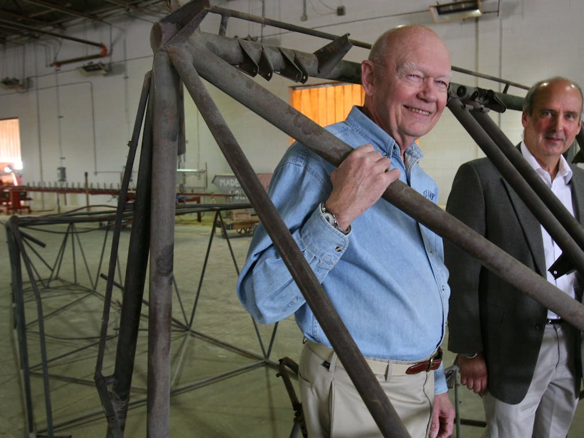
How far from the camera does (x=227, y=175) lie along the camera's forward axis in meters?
12.0

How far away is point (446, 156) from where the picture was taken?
8724mm

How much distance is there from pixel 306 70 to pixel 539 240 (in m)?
1.03

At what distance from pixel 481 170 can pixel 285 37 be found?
9781 millimetres

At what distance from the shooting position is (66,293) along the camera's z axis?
603cm

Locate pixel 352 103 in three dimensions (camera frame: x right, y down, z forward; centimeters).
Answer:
(132, -248, 973)

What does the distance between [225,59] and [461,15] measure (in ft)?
26.8

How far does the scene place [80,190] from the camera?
12302mm

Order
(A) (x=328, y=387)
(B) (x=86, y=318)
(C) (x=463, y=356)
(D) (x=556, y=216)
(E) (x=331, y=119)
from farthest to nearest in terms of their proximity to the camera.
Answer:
(E) (x=331, y=119), (B) (x=86, y=318), (C) (x=463, y=356), (D) (x=556, y=216), (A) (x=328, y=387)

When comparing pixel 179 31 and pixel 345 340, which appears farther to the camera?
pixel 179 31

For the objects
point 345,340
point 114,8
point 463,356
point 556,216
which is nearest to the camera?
point 345,340

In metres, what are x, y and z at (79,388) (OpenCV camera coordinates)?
(-1.54, 1.24, 3.45)

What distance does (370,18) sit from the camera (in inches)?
368

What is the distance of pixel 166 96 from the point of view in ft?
3.20

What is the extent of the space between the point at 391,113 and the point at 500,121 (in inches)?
304

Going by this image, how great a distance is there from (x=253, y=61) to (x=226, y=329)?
3.64 m

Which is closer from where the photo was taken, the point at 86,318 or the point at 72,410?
the point at 72,410

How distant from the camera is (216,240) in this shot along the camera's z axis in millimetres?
9492

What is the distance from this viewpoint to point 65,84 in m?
15.0

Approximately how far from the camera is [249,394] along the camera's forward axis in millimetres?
3272

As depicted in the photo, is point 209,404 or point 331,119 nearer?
point 209,404

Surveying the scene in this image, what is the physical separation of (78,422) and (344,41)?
284 centimetres

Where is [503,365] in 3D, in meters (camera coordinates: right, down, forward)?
(0.77, 0.53, 1.61)
